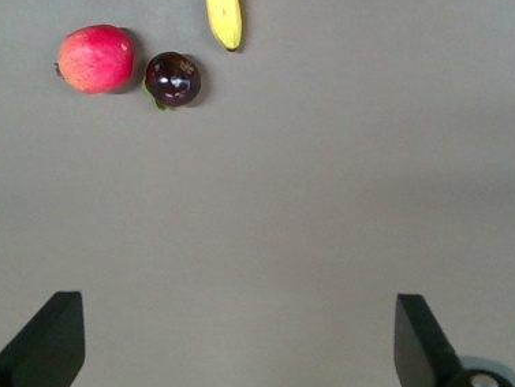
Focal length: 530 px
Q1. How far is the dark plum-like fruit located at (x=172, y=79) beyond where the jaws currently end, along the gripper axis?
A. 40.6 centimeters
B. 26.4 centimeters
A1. A. 40.6 centimeters

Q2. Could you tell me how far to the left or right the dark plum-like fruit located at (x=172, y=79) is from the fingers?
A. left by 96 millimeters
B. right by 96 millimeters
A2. A. left by 96 millimeters

